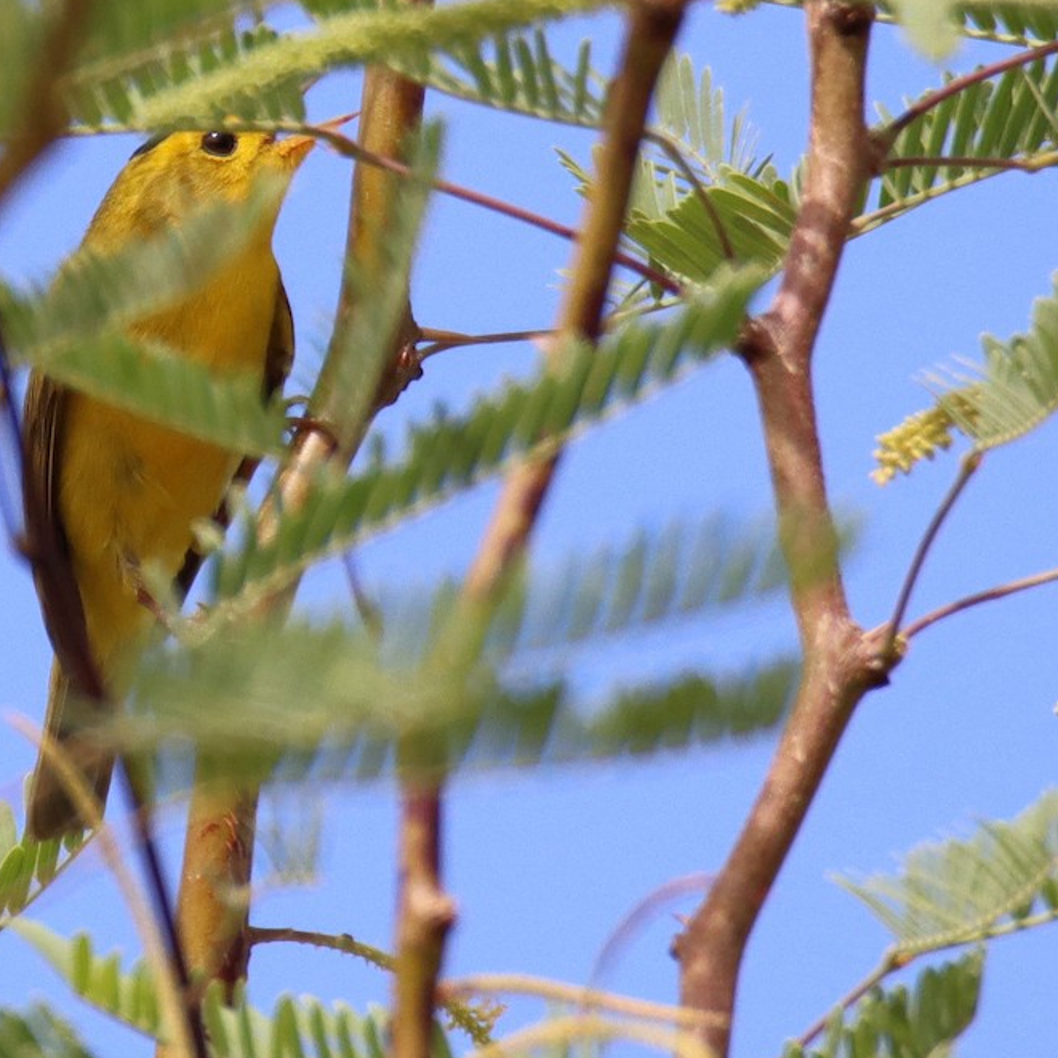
how far apart the brown branch at 490,205 and the green leaf at 484,440
5.5 inches

Along the viewing direction, how far away is the green leaf at 484,440?
15.9 inches

What is the length of the green leaf at 484,440 at its widest or tallest, whichever is longer?
2.9 inches

The length of the brown branch at 490,205 is what?
2.4 inches

How far into the scene is the brown branch at 490,205, counting from the camera?
21.1 inches

